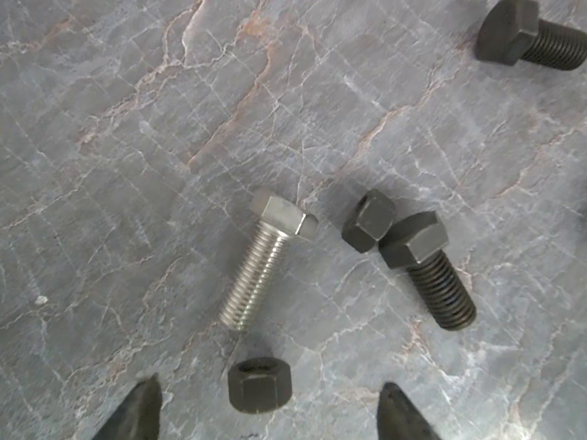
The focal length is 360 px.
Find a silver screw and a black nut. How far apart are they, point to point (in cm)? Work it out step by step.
Silver screw: pixel (283, 224), depth ≈ 13.2 cm
Black nut: pixel (258, 377), depth ≈ 12.6 cm
Gap in the image plane ≈ 5.0 cm
Depth gap = 13.2 - 12.6 = 0.6 cm
Straight-line distance = sqrt(gap in the image plane^2 + depth gap^2) = sqrt(5.0^2 + 0.6^2) = 5.0 cm
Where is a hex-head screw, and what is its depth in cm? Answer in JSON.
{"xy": [516, 36], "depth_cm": 14.3}
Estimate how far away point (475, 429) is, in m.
0.143
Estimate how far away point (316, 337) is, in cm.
14.8
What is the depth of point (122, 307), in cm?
14.9
